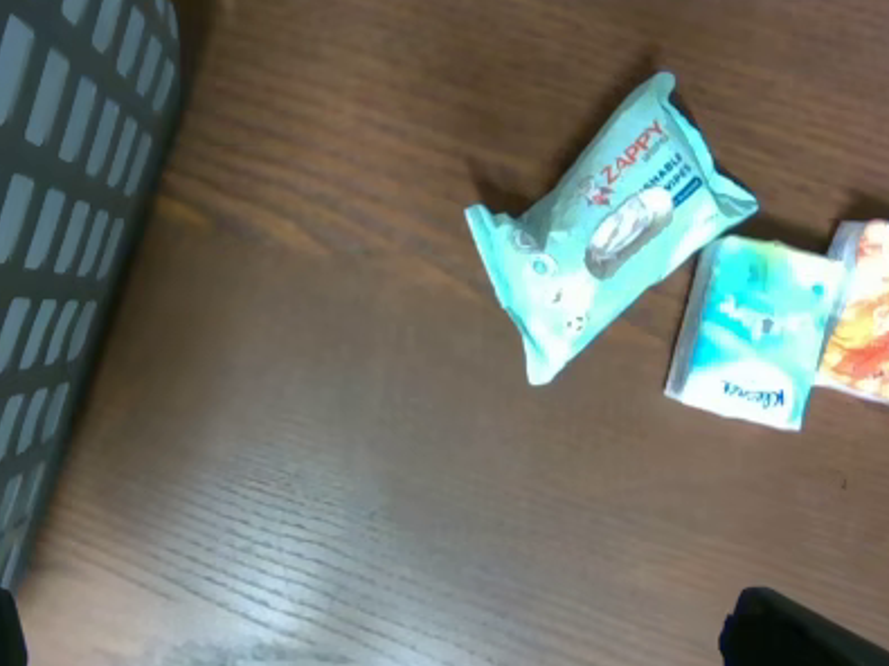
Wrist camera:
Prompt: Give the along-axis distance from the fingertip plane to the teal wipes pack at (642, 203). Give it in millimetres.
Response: about 226 millimeters

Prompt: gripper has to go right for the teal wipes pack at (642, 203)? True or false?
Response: true

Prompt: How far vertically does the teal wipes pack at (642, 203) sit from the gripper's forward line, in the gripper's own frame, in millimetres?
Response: 4 millimeters up

